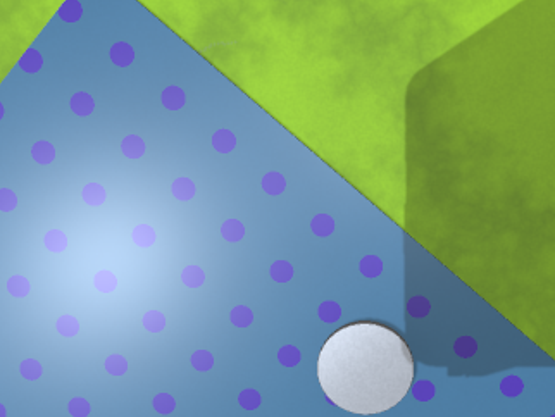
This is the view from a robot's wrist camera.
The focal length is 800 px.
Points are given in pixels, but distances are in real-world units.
Question: Let me check the distance from the spot at (x=445, y=80) to the spot at (x=68, y=200).
Answer: 3.5 inches.

Question: For this image, determine the depth of the coin at (x=366, y=367).
Answer: 7.3 inches.

Question: Need depth of the spot at (x=199, y=312) from the camera.
Answer: 7.5 inches.

Question: Tell me the distance from the camera to the spot at (x=445, y=80).
Answer: 6.8 inches.

